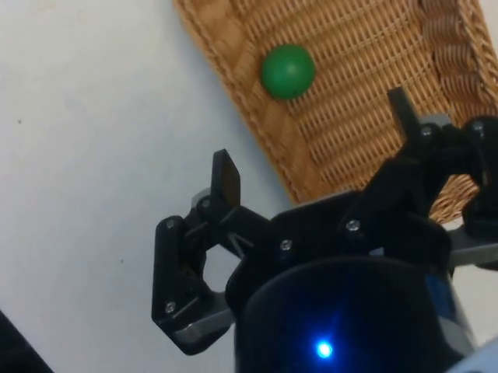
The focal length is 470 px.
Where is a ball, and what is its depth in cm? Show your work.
Pixel: (288, 69)
Endpoints: (287, 43), (287, 99)
Span in pixels = 99 - 43 = 56 px
Actual span ≈ 4.3 cm
Depth = focal length * actual span / span in pixels = 470 * 4.3 / 56 = 36.1 cm
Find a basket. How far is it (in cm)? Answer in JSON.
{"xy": [325, 139], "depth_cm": 44.0}
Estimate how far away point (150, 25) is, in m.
0.408
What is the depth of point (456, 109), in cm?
41.7
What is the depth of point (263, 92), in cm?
39.6
